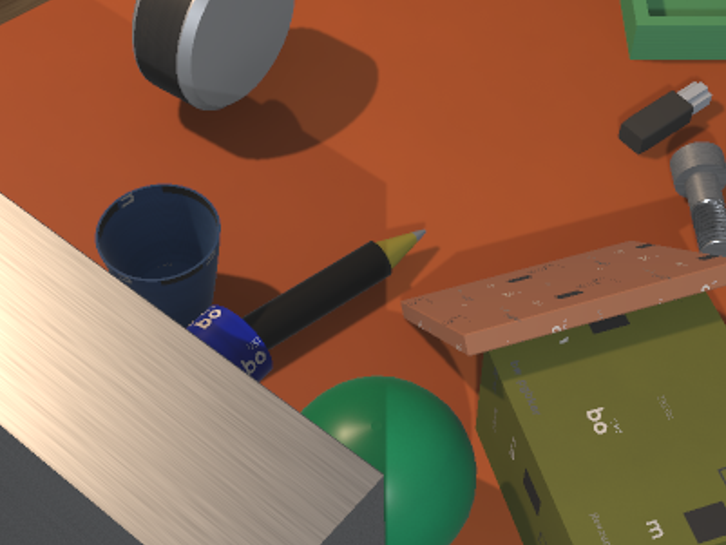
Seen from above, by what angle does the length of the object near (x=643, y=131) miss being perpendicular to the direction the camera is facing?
38 degrees
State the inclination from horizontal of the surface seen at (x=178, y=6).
44 degrees
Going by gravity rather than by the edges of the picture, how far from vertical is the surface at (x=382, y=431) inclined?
83 degrees
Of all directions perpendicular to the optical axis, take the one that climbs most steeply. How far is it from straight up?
53 degrees
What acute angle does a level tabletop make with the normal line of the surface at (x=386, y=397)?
67 degrees
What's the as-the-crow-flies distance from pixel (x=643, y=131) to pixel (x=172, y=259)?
22.9 cm
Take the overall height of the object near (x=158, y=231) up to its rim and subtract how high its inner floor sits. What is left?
4.3 cm
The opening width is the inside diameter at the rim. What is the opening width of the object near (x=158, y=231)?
4.9 cm
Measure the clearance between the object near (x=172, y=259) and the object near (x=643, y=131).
20.4 cm
